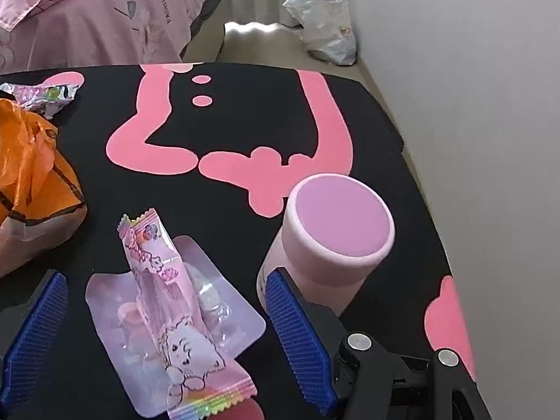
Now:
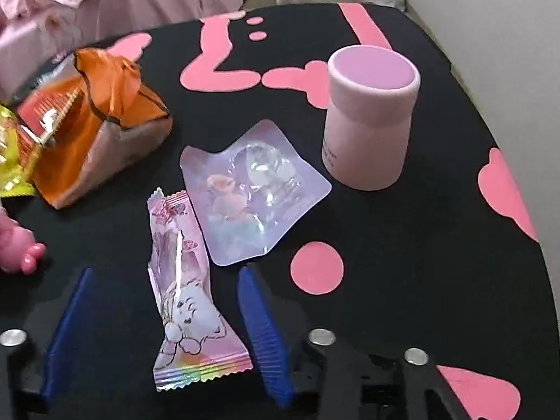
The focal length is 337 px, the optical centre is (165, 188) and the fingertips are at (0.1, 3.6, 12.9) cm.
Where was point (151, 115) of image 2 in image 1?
[61, 204]
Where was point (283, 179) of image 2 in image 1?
[207, 307]
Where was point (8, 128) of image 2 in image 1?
out of view
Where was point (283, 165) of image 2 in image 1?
[206, 290]
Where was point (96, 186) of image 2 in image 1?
out of view
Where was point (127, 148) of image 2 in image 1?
[31, 246]
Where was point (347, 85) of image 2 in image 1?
[307, 244]
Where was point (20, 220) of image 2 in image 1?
out of view
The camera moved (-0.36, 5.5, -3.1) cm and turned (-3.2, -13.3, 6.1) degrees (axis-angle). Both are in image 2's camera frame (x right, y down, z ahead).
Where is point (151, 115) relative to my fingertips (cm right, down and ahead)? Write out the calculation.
Match in image 1: (61, 204)
Lens distortion: small
Corrected for the turn = (61, 204) rotated by (3.2, 13.3, -6.1) degrees = (143, 191)
Parallax in y = 191 - 115 = 76 px
Pixels from centre = 191 - 188 = 3 px
Depth = (focal length * move down - pixels from centre * move ahead) / parallax = (337 * 5.5 - 3 * (-3.1)) / 76 = (1853.5 - (-9.3)) / 76 = 1862.8 / 76 = 24.5 cm
Right of the camera ≈ -1.1 cm
Down from the camera ≈ -5.5 cm
Offset = (right, down, depth) - fingertips = (-1.1, -5.5, 24.5) - (0.1, 3.6, 12.9) = (-1.2, -9.1, 11.6) cm
Would closing now pinch that exact spot? no
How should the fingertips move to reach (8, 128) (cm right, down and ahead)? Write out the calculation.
Match in image 1: out of view, so can't triangulate
Depth ≈ 29.0 cm
Right of the camera ≈ -14.9 cm
Down from the camera ≈ -5.7 cm
Offset = (right, down, depth) - fingertips = (-14.9, -5.7, 29.0) - (0.1, 3.6, 12.9) = (-15.0, -9.3, 16.1) cm
Would closing now pinch that exact spot? no
